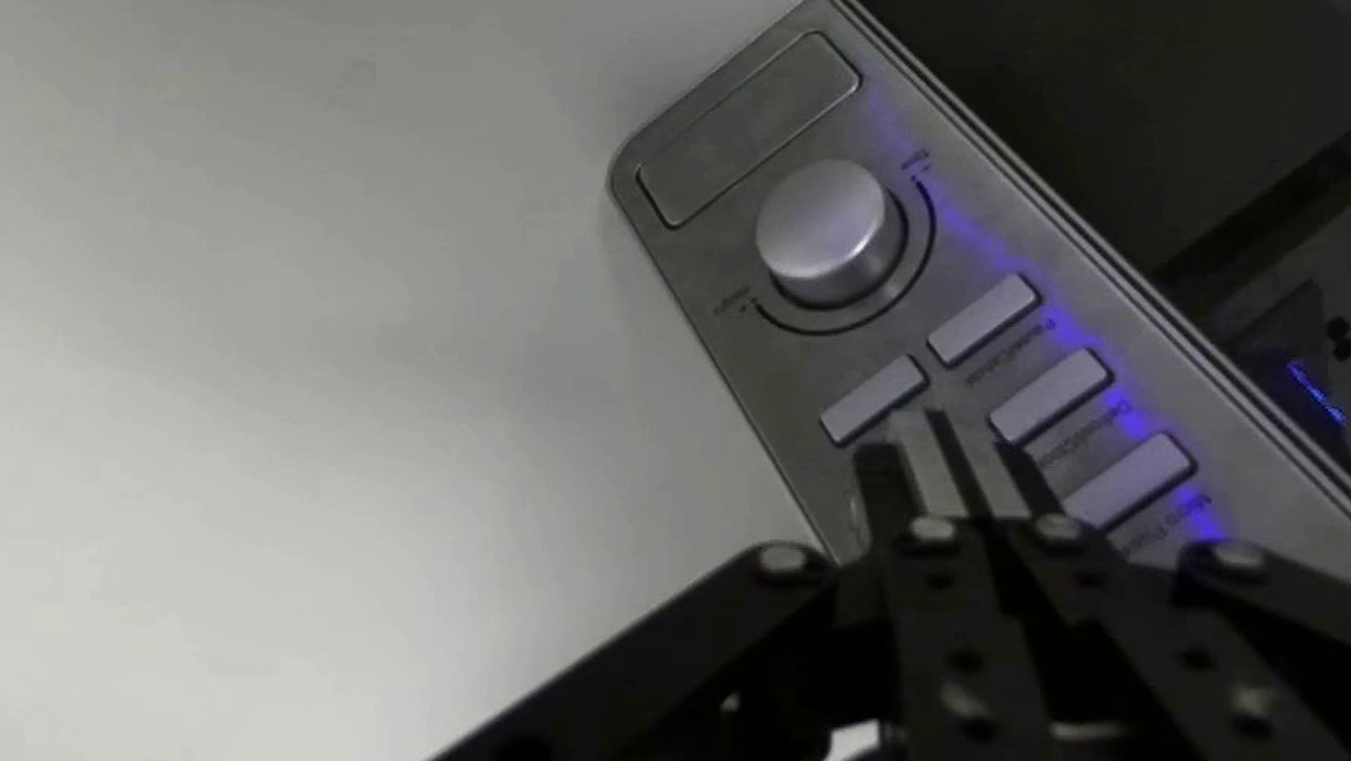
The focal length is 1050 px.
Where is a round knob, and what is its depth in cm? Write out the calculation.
Location: (827, 232)
Endpoints: (764, 266), (895, 201)
Size in the image = sqrt((895 - 764)^2 + (266 - 201)^2) = 146 px
Real size ≈ 3.1 cm
Depth = focal length * real size / size in the image = 1050 * 3.1 / 146 = 22.3 cm
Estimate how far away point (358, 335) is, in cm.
30.4
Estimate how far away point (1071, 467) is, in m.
0.19
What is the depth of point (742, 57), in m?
0.28
